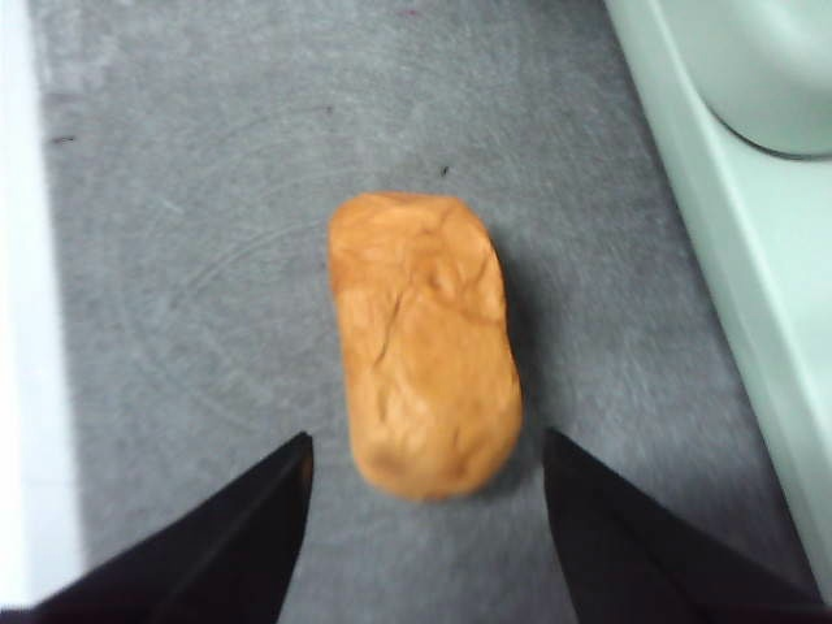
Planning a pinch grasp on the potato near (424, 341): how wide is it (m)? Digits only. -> 0.045
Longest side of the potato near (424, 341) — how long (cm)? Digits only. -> 8.6
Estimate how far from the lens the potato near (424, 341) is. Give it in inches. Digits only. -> 5.9
